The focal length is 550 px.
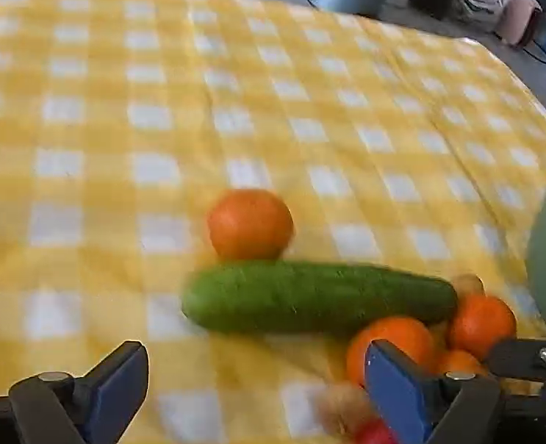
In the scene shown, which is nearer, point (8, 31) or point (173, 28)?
point (8, 31)

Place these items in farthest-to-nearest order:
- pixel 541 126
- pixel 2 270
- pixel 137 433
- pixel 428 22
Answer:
pixel 428 22
pixel 541 126
pixel 2 270
pixel 137 433

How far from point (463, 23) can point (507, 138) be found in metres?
1.778

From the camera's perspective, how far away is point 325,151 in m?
0.413

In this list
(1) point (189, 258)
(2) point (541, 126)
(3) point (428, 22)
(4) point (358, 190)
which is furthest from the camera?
(3) point (428, 22)

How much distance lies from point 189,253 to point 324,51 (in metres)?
0.312

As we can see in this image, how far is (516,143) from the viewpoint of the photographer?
1.757 ft

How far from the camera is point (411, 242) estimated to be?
0.373 metres

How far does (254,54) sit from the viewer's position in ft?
1.594

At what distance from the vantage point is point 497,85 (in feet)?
2.058

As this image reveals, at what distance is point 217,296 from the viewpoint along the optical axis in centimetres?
25.8

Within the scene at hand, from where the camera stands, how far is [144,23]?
469mm

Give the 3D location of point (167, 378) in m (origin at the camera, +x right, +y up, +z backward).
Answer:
(-0.050, -0.074, -0.249)

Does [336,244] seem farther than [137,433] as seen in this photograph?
Yes

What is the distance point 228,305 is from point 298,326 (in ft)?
0.125

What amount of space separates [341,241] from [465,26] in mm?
2017

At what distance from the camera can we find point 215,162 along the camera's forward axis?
36.7 centimetres

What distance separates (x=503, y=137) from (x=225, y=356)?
15.88 inches

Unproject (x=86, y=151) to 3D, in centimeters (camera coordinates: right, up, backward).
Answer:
(-11.9, 4.5, -33.6)

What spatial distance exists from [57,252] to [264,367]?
0.124m

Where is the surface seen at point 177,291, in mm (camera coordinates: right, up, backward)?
(-50, -37, -286)

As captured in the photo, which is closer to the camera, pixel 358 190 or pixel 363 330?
pixel 363 330

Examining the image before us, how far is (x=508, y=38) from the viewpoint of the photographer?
2083 millimetres
